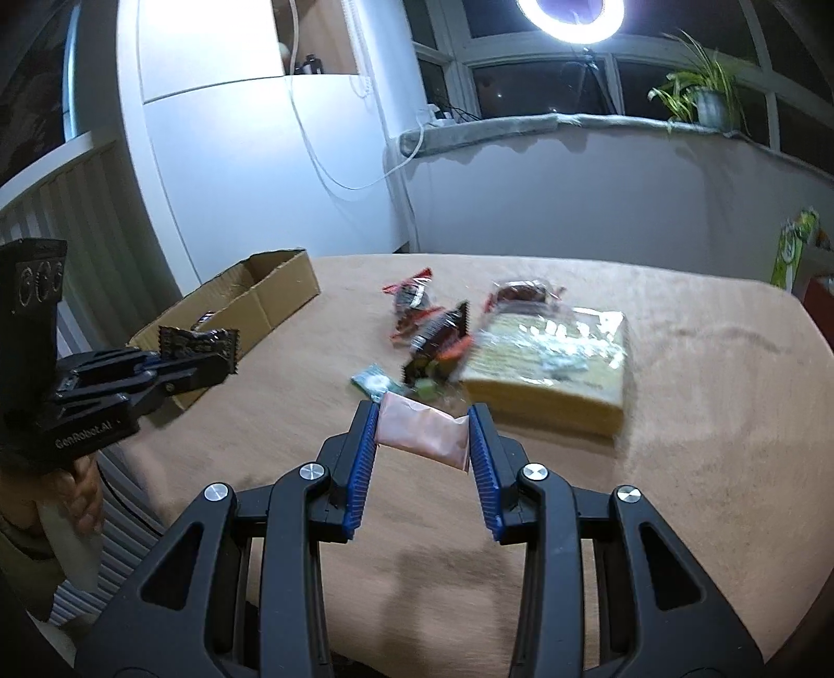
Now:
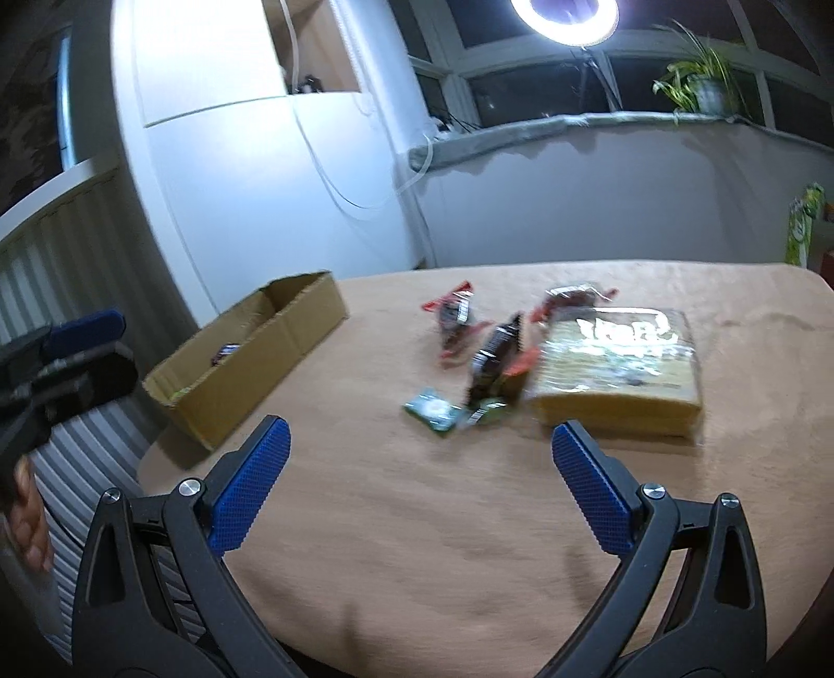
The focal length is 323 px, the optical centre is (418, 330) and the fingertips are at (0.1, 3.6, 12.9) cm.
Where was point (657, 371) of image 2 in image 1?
[583, 370]
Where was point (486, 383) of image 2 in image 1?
[423, 364]
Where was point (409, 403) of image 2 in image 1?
[355, 376]
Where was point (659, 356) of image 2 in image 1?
[588, 356]
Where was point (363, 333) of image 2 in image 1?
[329, 309]
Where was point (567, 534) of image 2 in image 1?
[471, 508]
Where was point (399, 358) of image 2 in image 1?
[355, 335]
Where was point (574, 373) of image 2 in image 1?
[501, 362]
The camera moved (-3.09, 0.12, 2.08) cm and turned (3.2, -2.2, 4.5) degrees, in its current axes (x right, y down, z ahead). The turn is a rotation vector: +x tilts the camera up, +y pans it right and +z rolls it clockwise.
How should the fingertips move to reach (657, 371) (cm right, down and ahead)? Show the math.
In image 1: (583, 370)
Lens distortion: too large to triangulate
Estimated depth ≈ 14.7 cm
Right of the camera ≈ 13.7 cm
Down from the camera ≈ 2.4 cm
Offset = (right, down, depth) - fingertips = (13.7, 2.4, 14.7) - (0.1, 3.6, 12.9) = (13.6, -1.2, 1.8) cm
If I closed now, would that point be between the fingertips? no
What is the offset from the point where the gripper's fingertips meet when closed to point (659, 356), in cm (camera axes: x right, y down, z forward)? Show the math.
In image 1: (588, 356)
Lens distortion: too large to triangulate
Estimated depth ≈ 15.2 cm
Right of the camera ≈ 14.3 cm
Down from the camera ≈ 1.6 cm
Offset = (right, down, depth) - fingertips = (14.3, 1.6, 15.2) - (0.1, 3.6, 12.9) = (14.2, -2.0, 2.3) cm
If I closed now, would that point be between the fingertips? no
